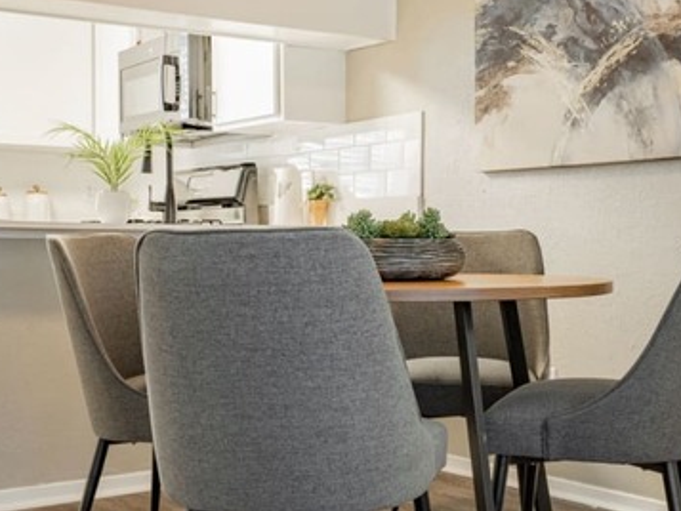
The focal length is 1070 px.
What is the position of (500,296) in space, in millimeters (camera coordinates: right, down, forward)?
(306, 78, 2042)

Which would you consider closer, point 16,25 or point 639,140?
point 639,140

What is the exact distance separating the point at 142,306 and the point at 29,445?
1.85 meters

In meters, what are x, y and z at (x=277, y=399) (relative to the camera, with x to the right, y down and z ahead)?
(-0.10, 0.24, 1.76)

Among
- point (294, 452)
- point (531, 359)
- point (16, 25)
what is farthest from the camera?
point (16, 25)

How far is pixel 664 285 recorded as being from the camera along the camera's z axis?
3.23 metres

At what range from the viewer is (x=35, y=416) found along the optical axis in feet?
11.6

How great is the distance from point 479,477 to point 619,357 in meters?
1.38

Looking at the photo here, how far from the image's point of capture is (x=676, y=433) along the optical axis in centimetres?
217

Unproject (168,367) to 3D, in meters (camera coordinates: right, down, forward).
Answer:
(-0.29, 0.19, 1.83)

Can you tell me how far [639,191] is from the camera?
10.8ft

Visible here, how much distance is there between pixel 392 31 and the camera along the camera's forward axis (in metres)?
4.28

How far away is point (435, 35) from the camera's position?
4106 mm

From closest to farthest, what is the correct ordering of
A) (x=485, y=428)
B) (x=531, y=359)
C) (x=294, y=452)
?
1. (x=294, y=452)
2. (x=485, y=428)
3. (x=531, y=359)

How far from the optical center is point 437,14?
409cm

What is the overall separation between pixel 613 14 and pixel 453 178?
950 millimetres

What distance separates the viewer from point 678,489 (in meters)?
2.16

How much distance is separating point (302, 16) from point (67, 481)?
1.84 metres

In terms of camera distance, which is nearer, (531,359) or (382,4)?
(531,359)

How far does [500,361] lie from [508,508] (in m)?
0.61

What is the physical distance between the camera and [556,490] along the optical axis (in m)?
3.59

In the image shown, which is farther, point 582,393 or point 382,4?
point 382,4

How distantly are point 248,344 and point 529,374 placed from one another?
4.05 feet
